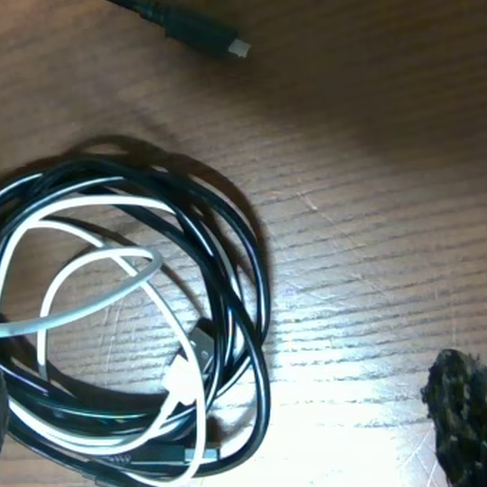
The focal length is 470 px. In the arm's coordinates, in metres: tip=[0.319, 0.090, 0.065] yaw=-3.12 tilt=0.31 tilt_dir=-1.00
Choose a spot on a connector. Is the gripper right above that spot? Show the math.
Connector: pixel (191, 28)
Spot straight below the gripper: (239, 309)
Error right in the image ≈ -0.017 m
Error up in the image ≈ 0.093 m
Image right, in the arm's axes = (cos(yaw), sin(yaw)) = (cos(-3.12), sin(-3.12)) = (-1.000, -0.022)
Image up, in the arm's axes = (-sin(yaw), cos(yaw)) = (0.022, -1.000)
Move = error right × image right + error up × image up = -0.017 × (-1.000, -0.022) + 0.093 × (0.022, -1.000) = (0.019, -0.093) m
Target = tip + move = (0.319, 0.090) + (0.019, -0.093) = (0.338, -0.003) m
Length of the move = √(0.019² + (-0.093)²) = 0.095 m
Lined up (within 0.02 m)? 0.095 ≥ 0.02, so no
